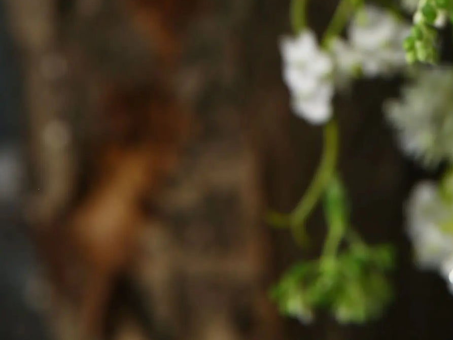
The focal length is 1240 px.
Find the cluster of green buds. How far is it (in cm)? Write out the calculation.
Pixel: (339, 271)
Endpoints: (311, 321), (340, 180)
Span in pixels = sqrt((340 - 311)**2 + (321 - 180)**2) = 144 px
Physical span ~ 3.8 cm
Depth = focal length * physical span / span in pixels = 1240 * 3.8 / 144 = 32.7 cm
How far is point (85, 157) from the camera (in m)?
0.481
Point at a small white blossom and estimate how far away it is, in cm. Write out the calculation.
Pixel: (308, 77)
Endpoints: (298, 34), (319, 125)
Span in pixels = sqrt((319 - 298)**2 + (125 - 34)**2) = 93 px
Physical span ~ 2.5 cm
Depth = focal length * physical span / span in pixels = 1240 * 2.5 / 93 = 33.3 cm
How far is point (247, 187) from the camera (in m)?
0.468
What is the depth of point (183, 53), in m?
0.467
